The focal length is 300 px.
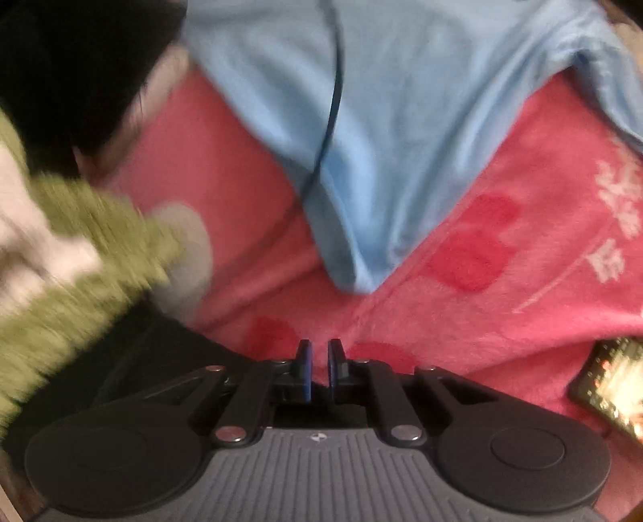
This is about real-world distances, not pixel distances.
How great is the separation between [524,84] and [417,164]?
0.12 metres

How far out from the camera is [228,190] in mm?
185

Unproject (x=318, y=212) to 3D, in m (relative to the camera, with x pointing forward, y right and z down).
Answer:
(0.171, 0.000, -0.037)

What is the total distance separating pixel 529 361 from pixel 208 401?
176 millimetres

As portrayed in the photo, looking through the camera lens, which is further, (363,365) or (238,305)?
(238,305)

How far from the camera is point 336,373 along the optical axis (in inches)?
3.75

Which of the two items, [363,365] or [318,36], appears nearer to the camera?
[363,365]

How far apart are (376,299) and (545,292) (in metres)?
0.11

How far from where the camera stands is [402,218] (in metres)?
0.16

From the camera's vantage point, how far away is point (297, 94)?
179 millimetres

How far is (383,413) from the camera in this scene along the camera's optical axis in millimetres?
64

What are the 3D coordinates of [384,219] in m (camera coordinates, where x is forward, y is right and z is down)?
(0.164, 0.037, -0.032)

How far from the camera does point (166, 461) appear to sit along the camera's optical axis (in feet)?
0.14

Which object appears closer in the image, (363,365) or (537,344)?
(363,365)

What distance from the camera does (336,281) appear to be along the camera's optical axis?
169 mm

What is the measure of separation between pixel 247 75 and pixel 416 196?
6.16 inches

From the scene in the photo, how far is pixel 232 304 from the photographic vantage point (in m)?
0.18
